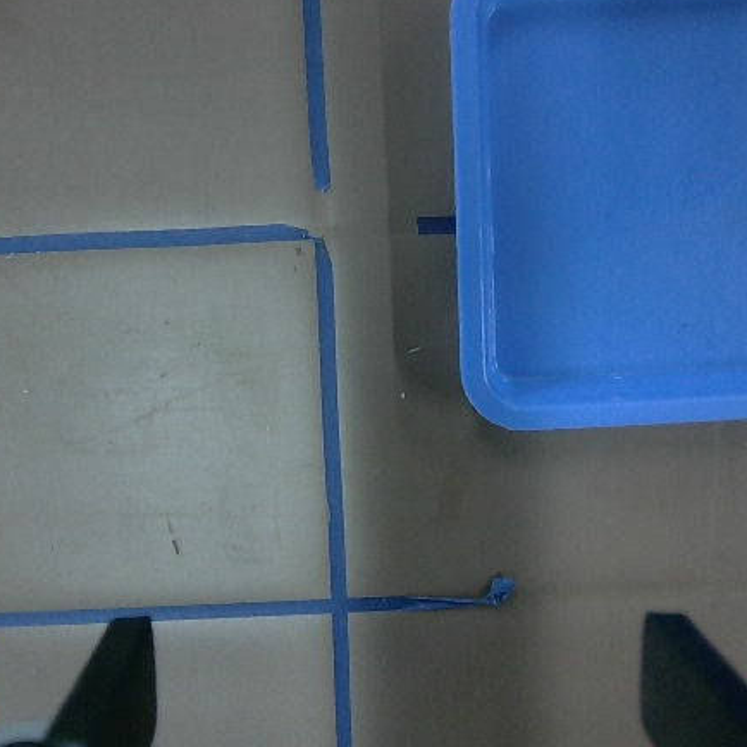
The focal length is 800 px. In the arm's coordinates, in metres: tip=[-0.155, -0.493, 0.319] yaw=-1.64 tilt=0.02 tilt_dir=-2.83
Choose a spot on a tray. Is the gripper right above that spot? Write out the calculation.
Tray: pixel (670, 93)
Where the gripper would land: (360, 361)
Offset right in the image ≈ 0.180 m
Offset up in the image ≈ 0.153 m
Image right, in the arm's axes = (cos(yaw), sin(yaw)) = (cos(-1.64), sin(-1.64)) = (-0.069, -0.998)
Image up, in the arm's axes = (-sin(yaw), cos(yaw)) = (0.998, -0.069)
Move = offset right × image right + offset up × image up = 0.180 × (-0.069, -0.998) + 0.153 × (0.998, -0.069) = (0.140, -0.190) m
New position = tip + move = (-0.155, -0.493) + (0.140, -0.190) = (-0.015, -0.683) m
Length of the move = √(0.140² + (-0.190)²) = 0.236 m
Lined up (within 0.02 m)? 0.236 ≥ 0.02, so no
